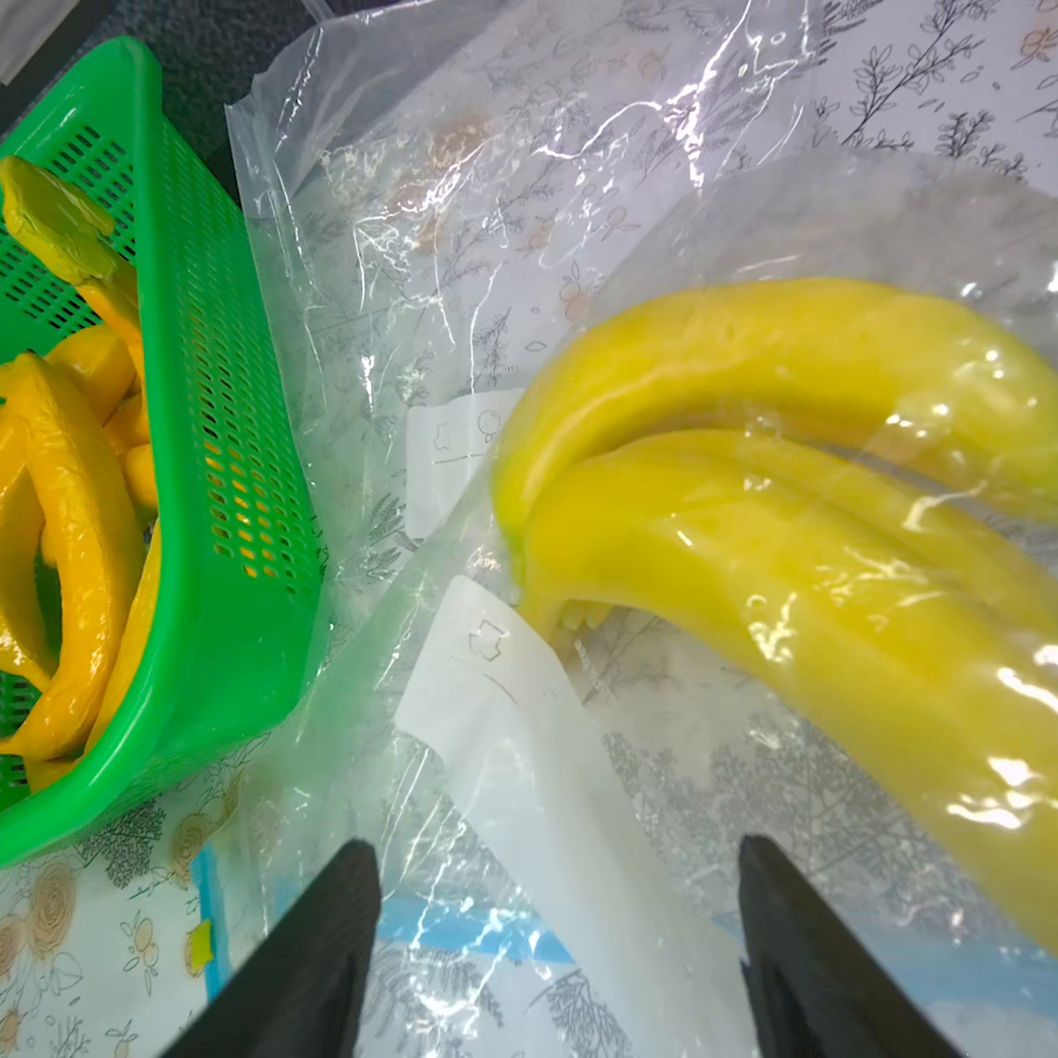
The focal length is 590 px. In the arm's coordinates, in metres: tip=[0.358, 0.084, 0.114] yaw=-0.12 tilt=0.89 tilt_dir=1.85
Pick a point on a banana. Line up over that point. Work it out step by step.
Banana: at (878, 368)
Spot straight below the gripper: (699, 815)
Offset right in the image ≈ 0.062 m
Offset up in the image ≈ 0.097 m
Image right, in the arm's axes = (cos(yaw), sin(yaw)) = (cos(-0.12), sin(-0.12)) = (0.993, -0.120)
Image up, in the arm's axes = (-sin(yaw), cos(yaw)) = (0.120, 0.993)
Move = offset right × image right + offset up × image up = 0.062 × (0.993, -0.120) + 0.097 × (0.120, 0.993) = (0.073, 0.089) m
Target = tip + move = (0.358, 0.084) + (0.073, 0.089) = (0.431, 0.173) m
Distance to move = √(0.073² + 0.089²) = 0.115 m
Lined up already (within 0.02 m)? 0.115 ≥ 0.02, so no
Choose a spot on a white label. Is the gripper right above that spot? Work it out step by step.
White label: at (449, 431)
Spot straight below the gripper: (699, 815)
Offset right in the image ≈ -0.100 m
Offset up in the image ≈ 0.146 m
Image right, in the arm's axes = (cos(yaw), sin(yaw)) = (cos(-0.12), sin(-0.12)) = (0.993, -0.120)
Image up, in the arm's axes = (-sin(yaw), cos(yaw)) = (0.120, 0.993)
Move = offset right × image right + offset up × image up = -0.100 × (0.993, -0.120) + 0.146 × (0.120, 0.993) = (-0.082, 0.157) m
Target = tip + move = (0.358, 0.084) + (-0.082, 0.157) = (0.276, 0.241) m
Distance to move = √((-0.082)² + 0.157²) = 0.177 m
Lined up (within 0.02 m)? 0.177 ≥ 0.02, so no
